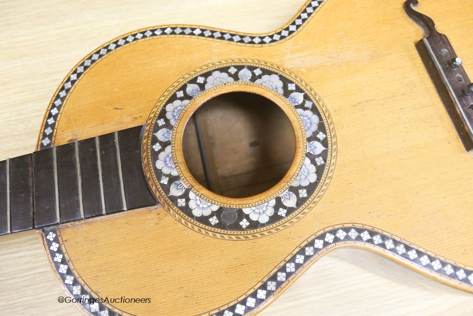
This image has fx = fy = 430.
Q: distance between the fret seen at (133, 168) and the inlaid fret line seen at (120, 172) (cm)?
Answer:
0.9
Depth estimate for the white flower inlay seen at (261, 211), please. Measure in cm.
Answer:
28.8
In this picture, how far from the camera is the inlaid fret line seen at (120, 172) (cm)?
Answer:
29.5
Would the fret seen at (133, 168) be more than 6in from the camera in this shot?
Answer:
Yes
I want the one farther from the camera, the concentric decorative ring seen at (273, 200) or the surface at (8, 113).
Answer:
surface at (8, 113)
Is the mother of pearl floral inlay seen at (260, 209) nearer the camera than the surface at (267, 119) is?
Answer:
Yes
